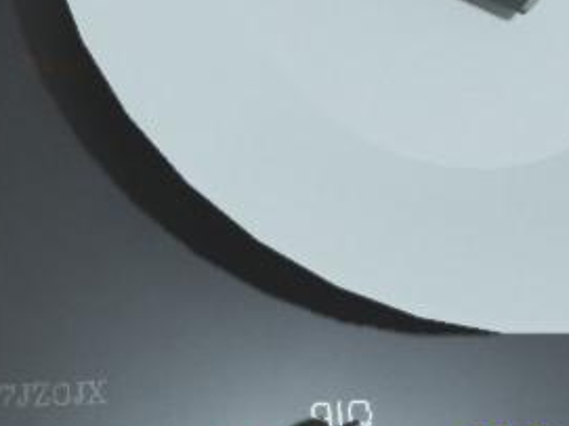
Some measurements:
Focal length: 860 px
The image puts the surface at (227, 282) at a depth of 16.8 cm.
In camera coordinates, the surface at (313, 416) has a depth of 16.3 cm.
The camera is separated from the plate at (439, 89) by 19.0 cm.
